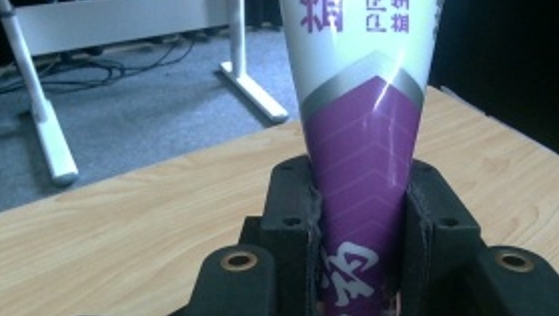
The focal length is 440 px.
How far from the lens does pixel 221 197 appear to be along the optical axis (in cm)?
41.0

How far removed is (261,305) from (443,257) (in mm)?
34

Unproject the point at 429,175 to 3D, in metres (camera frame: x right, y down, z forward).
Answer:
(0.034, 0.004, 0.095)

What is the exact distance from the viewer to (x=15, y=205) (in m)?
1.280

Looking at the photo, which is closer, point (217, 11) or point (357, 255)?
point (357, 255)

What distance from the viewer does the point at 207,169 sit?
44.3 centimetres

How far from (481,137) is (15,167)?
1401mm

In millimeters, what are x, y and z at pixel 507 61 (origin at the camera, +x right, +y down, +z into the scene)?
(682, -290, 1263)

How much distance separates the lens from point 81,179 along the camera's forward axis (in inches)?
53.54

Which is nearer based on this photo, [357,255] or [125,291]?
[357,255]

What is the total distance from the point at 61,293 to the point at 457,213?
32.0cm

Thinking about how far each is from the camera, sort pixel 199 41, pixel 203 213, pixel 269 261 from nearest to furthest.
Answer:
pixel 269 261
pixel 203 213
pixel 199 41

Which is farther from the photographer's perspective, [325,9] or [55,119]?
[55,119]

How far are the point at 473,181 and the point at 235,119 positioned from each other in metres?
1.291

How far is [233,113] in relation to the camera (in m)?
1.701

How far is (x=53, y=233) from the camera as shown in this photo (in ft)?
1.210

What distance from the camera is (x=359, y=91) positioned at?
0.270 ft

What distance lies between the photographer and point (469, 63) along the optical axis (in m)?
1.373

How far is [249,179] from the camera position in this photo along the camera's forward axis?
0.431 meters

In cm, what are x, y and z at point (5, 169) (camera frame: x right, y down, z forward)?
(-84.9, 3.6, 140.8)

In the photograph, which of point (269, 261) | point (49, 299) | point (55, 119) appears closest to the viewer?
point (269, 261)

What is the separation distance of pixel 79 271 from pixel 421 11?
0.333m
